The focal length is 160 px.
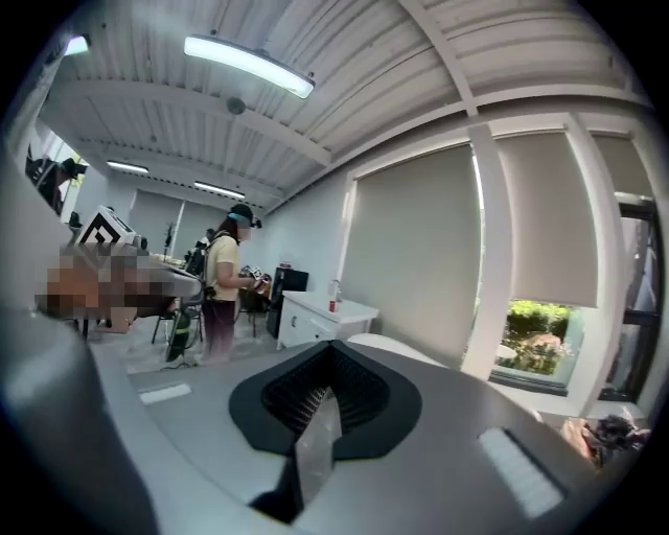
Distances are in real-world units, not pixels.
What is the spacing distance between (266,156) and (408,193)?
2416 millimetres

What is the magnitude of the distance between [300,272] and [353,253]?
892 mm

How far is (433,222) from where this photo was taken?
50.97 inches

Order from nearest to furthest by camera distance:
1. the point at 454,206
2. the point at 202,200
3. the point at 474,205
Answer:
the point at 474,205, the point at 454,206, the point at 202,200

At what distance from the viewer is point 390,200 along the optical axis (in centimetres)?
170.0

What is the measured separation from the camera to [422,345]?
3.877 ft

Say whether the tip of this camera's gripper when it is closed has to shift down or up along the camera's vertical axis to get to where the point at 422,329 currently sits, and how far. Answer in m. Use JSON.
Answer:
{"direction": "down", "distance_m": 0.517}

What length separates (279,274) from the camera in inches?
91.65

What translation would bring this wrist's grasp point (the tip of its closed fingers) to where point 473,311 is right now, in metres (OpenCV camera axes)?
(1.081, 0.308, 0.836)

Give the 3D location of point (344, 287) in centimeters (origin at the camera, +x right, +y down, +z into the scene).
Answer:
(16.1, 30.3, 203.6)

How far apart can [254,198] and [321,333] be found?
431.0cm

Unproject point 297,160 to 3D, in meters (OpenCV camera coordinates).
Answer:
(-0.600, -1.811, 2.421)

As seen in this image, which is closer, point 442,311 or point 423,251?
point 442,311

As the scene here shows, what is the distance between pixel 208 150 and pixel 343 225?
112.98 inches

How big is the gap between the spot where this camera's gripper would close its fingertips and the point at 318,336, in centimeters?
129.8

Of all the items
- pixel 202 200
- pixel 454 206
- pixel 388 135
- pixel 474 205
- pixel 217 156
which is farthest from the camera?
pixel 202 200

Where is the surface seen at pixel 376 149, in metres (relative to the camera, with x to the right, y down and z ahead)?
(0.577, -1.480, 1.735)

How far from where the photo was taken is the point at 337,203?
7.371ft

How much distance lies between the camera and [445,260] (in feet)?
3.844

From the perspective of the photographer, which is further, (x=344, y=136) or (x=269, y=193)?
(x=269, y=193)

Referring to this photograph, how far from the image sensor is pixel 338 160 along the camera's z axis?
2.028m

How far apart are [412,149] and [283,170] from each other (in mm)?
2354

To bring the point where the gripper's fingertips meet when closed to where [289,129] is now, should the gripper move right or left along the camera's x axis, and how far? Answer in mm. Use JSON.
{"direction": "left", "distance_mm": 561}

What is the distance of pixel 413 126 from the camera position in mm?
1216

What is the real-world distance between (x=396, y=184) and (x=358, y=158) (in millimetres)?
788

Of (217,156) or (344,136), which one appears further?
(217,156)

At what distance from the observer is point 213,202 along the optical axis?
3.662 m
